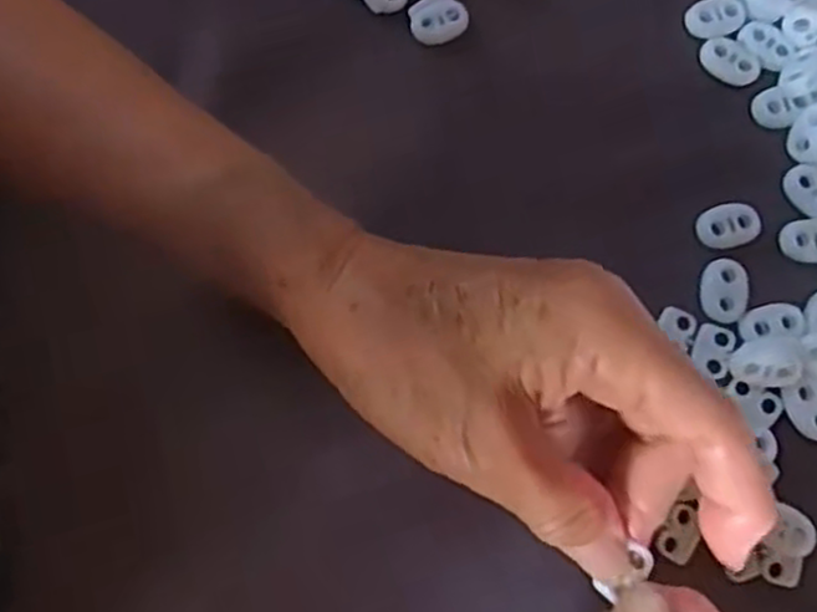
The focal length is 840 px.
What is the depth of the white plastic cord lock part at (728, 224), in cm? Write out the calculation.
Opposite edges: (694, 227), (762, 227)
Physical size ~ 2.4 cm
Size in pixels = 762 - 694 = 68 px
Depth = focal length * physical size / size in pixels = 840 * 2.4 / 68 = 29.6 cm
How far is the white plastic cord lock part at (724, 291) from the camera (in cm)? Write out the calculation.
Opposite edges: (725, 258), (725, 324)
Physical size ~ 2.3 cm
Size in pixels = 324 - 258 = 66 px
Depth = focal length * physical size / size in pixels = 840 * 2.3 / 66 = 29.3 cm
